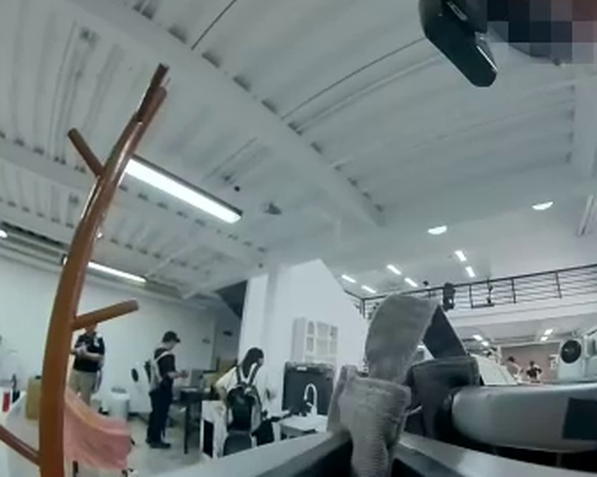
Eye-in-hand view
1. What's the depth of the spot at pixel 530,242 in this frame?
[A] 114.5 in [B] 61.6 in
[A]
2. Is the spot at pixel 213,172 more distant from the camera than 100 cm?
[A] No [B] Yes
[B]
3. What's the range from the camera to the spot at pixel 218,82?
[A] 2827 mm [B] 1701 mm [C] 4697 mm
[B]
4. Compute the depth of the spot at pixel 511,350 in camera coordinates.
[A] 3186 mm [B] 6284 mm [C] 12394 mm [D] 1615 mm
[A]
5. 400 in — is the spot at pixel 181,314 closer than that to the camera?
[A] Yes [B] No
[A]
